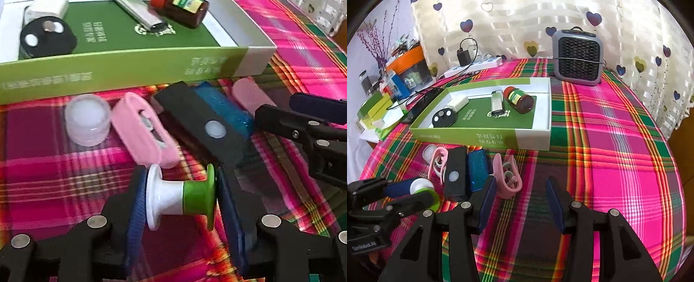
How much distance lies between the brown bottle at column 179, row 5 and the lighter at column 135, row 9, point to point?
Best guess: 0.043 m.

Would you say the brown bottle at column 179, row 5 or the blue block at column 225, row 106 is farther from the camera?
Looks like the brown bottle.

From where this photo was taken, how far away is pixel column 247, row 177?
0.165 m.

distance from camera to pixel column 215, row 156?
Roughly 0.143 m.

Depth difference? the black key fob at column 47, row 36 vs. pixel column 324, row 177.
The black key fob at column 47, row 36 is farther by 0.053 m.

